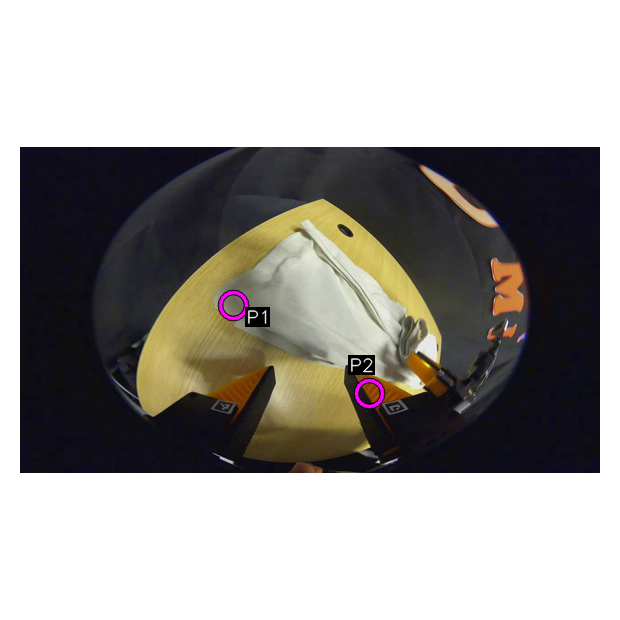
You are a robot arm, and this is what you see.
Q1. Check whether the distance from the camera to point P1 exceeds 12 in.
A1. No.

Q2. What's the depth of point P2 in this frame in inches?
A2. I'd estimate 3.3 in.

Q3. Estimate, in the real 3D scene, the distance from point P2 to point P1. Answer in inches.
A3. roughly 6.8 in

